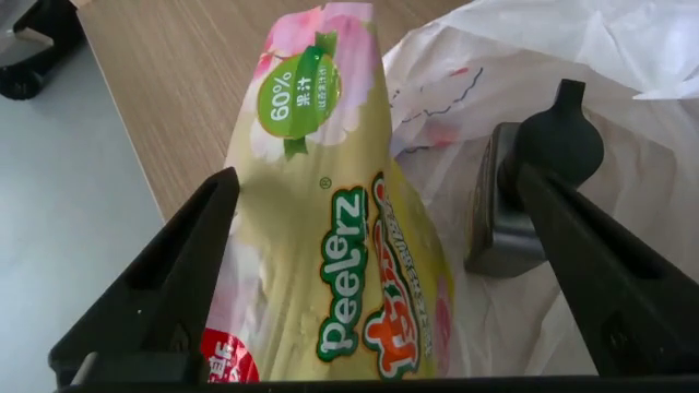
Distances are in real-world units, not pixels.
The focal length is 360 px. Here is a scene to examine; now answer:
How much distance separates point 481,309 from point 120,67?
42.0 cm

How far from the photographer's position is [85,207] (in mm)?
1185

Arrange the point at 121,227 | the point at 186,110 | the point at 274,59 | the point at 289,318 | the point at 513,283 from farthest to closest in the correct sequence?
the point at 121,227
the point at 186,110
the point at 513,283
the point at 274,59
the point at 289,318

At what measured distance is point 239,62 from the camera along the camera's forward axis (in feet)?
1.140

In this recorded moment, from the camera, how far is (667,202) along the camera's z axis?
231 millimetres

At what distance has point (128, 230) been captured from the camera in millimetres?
1124

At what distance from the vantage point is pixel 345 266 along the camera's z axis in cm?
11.4

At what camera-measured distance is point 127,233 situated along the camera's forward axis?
1.122 metres

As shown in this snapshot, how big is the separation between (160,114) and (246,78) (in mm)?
93

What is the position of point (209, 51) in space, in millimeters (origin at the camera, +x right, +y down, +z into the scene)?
(-143, -144, 361)

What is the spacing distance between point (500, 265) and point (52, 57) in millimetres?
1841

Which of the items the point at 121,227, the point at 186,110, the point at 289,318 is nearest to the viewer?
the point at 289,318

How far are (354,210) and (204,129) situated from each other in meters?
0.258

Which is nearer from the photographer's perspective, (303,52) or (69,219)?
(303,52)

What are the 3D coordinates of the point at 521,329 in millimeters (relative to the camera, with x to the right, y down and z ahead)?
(106, 84, 219)

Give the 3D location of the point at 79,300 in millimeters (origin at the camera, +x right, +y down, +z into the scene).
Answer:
(-830, 332, 1077)

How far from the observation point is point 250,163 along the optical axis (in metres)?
0.129

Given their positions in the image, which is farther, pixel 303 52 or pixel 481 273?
pixel 481 273

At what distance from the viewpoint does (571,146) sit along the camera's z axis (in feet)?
0.446

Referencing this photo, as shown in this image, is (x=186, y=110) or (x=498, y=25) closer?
(x=498, y=25)

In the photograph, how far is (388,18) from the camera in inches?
13.03

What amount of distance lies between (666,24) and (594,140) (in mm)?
42

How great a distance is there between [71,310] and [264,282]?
130.4 centimetres
